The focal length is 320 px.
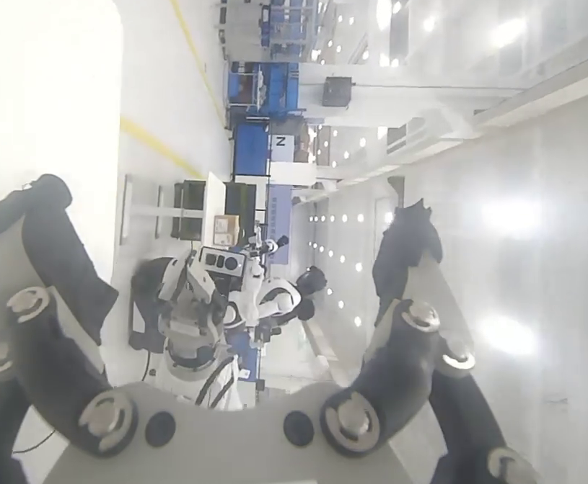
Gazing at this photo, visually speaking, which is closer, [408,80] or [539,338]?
[539,338]

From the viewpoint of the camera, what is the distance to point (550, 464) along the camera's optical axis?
14.607 feet

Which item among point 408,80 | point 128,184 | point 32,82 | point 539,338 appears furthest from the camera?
point 408,80

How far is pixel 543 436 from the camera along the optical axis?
453.8cm

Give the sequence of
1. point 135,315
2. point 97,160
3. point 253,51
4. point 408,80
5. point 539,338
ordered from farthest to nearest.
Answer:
point 408,80 > point 253,51 > point 539,338 > point 135,315 > point 97,160

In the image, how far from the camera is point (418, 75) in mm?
5803

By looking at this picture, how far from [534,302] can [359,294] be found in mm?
3048

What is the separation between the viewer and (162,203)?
2790 millimetres

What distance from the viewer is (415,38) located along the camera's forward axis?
6.263m

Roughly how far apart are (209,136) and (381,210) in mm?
4148

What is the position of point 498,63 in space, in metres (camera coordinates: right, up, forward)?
(2.968, 2.721, 5.065)

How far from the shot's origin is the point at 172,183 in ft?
10.062

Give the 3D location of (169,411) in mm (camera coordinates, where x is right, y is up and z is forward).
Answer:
(-25, -32, 63)

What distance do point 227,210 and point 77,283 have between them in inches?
119.39

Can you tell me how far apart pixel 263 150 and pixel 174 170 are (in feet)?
11.844

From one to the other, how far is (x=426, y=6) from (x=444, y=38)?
0.803 metres

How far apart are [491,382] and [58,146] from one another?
583.1 cm

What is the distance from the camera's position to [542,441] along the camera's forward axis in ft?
14.924

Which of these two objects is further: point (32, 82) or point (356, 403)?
point (32, 82)

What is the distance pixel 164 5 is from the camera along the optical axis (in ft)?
7.910

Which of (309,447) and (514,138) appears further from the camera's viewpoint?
(514,138)

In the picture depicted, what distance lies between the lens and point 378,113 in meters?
6.041

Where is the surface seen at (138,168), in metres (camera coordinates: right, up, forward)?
(-1.185, 0.563, 2.214)
